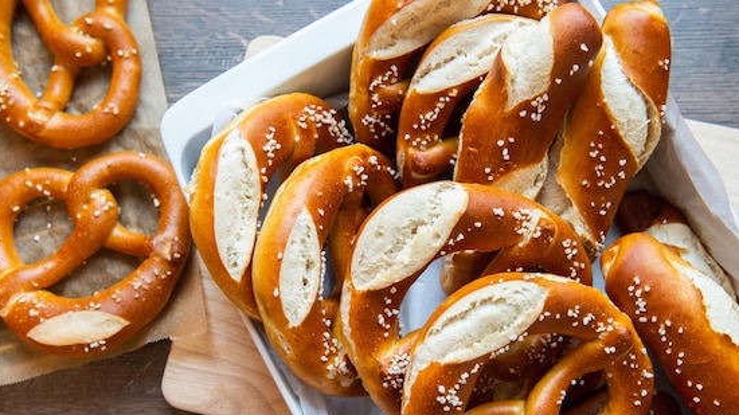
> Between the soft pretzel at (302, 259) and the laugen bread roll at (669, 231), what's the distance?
They're about 217 mm apart.
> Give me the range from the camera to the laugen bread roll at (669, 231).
693 mm or so.
